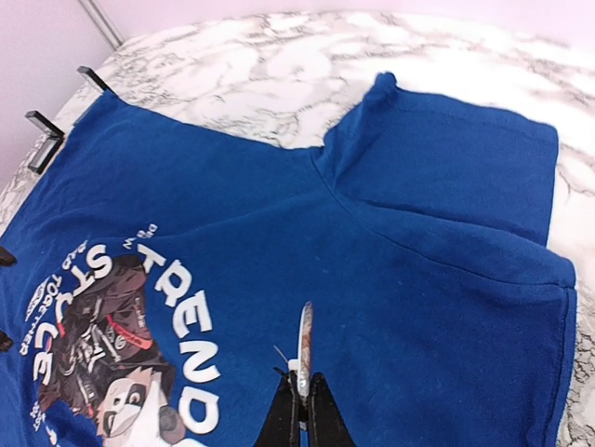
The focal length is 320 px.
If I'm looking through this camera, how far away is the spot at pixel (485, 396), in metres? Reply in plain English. The camera is separated from the spot at pixel (485, 396) by 0.123 m.
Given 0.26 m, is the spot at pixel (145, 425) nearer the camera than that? Yes
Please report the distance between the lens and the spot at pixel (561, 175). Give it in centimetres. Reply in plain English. In camera coordinates, the spot at pixel (561, 175) has a depth of 17.2 cm.
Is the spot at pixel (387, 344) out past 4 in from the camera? Yes
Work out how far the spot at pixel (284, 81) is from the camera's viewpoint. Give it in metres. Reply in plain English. The range from the camera to the spot at pixel (284, 81) is 0.300 m.
